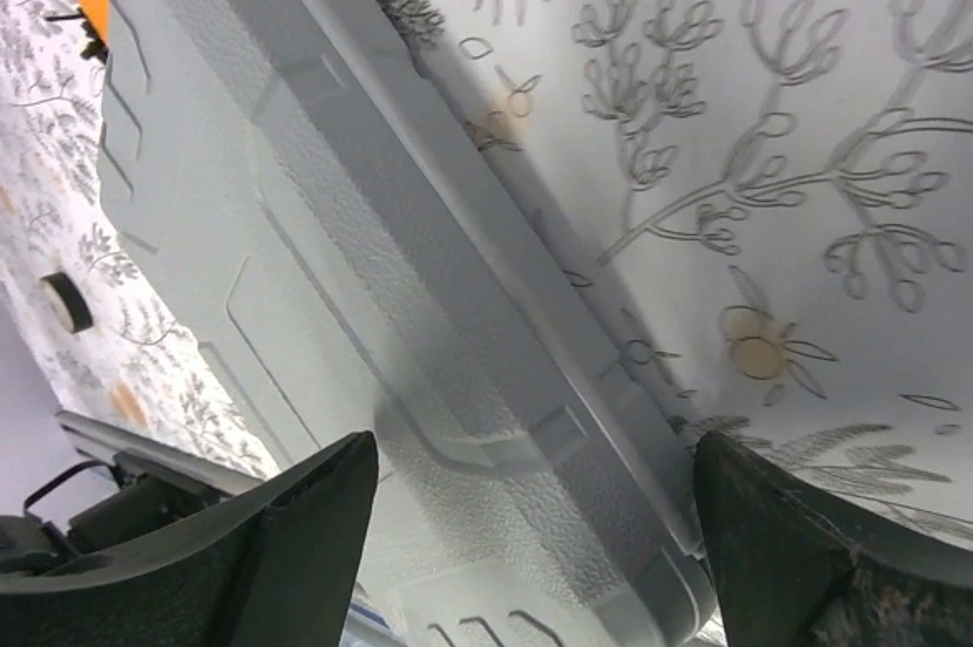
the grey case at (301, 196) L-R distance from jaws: 50 mm to the left
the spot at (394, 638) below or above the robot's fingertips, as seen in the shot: below
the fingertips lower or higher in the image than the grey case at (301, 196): lower
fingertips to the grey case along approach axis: 36 mm
